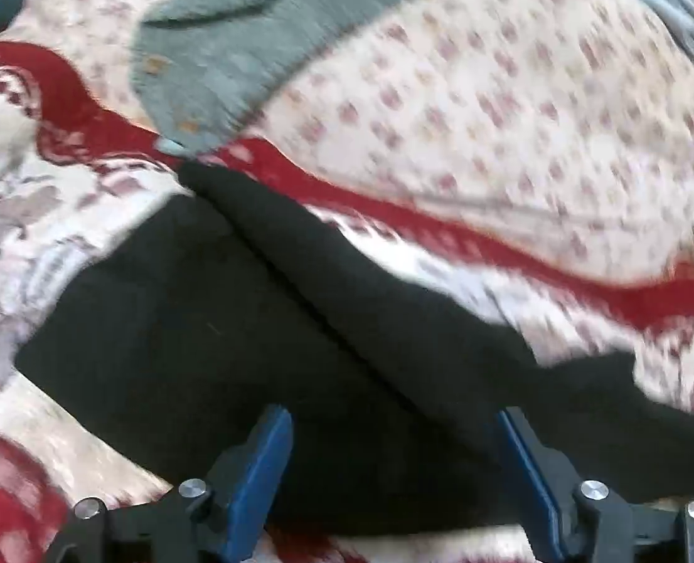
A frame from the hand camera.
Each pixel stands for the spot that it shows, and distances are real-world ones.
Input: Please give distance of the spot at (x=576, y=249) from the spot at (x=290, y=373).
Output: About 51.6 cm.
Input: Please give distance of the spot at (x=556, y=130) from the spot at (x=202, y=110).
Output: About 50.3 cm.
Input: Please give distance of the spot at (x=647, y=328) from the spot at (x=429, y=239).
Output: About 39.9 cm.
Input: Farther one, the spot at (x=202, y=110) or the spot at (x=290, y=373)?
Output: The spot at (x=202, y=110).
